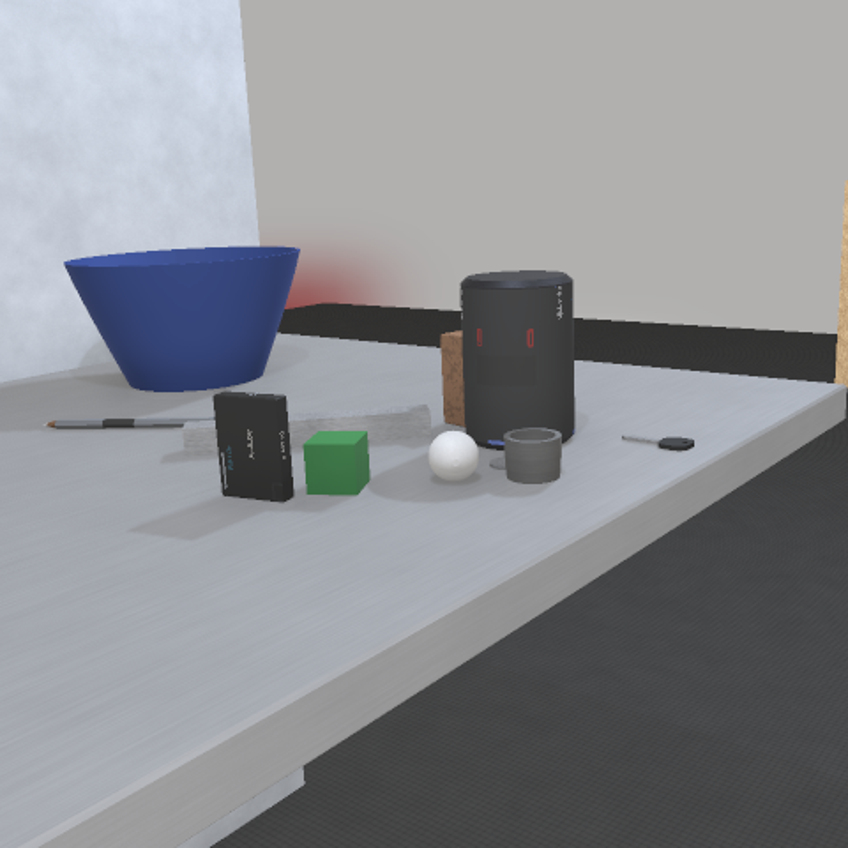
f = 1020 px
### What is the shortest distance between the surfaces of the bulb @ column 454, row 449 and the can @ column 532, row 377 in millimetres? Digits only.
36

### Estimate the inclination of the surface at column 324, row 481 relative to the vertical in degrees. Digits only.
0

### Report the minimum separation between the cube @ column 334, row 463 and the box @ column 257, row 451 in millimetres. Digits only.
8

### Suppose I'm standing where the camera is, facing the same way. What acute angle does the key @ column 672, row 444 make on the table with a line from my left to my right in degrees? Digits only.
38

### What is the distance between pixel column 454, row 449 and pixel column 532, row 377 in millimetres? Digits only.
90

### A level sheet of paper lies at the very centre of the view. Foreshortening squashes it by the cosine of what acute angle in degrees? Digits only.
76

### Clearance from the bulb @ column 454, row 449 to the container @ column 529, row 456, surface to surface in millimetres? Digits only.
15

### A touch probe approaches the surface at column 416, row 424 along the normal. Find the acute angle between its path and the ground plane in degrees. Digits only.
0

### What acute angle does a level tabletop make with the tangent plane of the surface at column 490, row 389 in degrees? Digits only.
90

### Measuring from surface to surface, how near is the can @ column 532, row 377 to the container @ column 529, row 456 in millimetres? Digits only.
36

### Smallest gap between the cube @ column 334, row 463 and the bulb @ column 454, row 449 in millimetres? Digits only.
36

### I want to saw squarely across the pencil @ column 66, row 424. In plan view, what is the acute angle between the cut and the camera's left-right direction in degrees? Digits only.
82

